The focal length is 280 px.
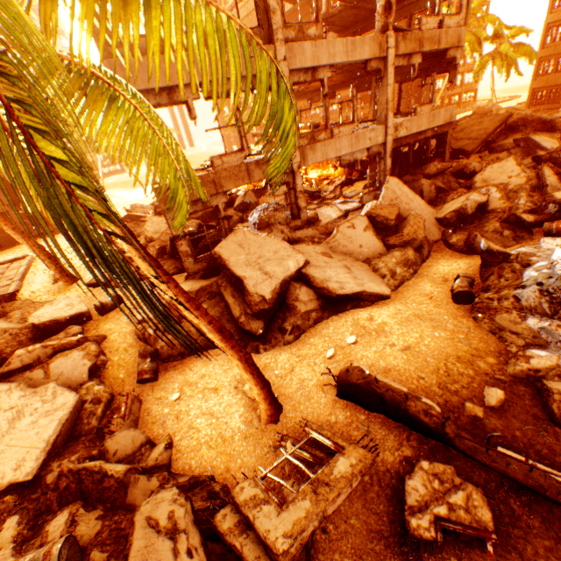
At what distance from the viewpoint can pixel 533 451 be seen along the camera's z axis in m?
4.69

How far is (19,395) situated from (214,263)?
6160mm

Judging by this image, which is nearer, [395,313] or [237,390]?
[237,390]

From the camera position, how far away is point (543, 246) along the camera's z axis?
25.5ft

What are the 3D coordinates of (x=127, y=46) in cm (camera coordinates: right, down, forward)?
(-138, -211, 253)

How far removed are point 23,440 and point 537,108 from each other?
5227 centimetres

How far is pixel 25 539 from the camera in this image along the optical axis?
4820 millimetres

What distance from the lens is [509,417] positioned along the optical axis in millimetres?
5191

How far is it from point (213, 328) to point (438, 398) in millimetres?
4530

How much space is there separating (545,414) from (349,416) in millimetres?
3540

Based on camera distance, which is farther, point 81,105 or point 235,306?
point 235,306

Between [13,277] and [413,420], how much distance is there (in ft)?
66.7

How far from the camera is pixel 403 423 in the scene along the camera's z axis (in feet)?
17.0

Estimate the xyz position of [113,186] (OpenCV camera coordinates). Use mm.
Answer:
(-33933, -19148, 57000)

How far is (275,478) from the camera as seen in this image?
4695 mm

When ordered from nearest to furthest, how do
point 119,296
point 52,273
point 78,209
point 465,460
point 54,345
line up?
point 78,209
point 119,296
point 465,460
point 54,345
point 52,273

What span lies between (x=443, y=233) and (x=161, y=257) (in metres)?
12.2

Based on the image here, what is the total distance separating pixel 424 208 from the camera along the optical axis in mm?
11383

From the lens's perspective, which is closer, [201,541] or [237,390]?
[201,541]

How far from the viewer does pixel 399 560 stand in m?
3.96

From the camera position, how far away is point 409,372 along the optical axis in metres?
5.99

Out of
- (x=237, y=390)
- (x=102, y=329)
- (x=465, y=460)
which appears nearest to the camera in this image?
(x=465, y=460)

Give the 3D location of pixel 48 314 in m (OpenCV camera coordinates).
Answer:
(-7.88, 1.15, 9.53)
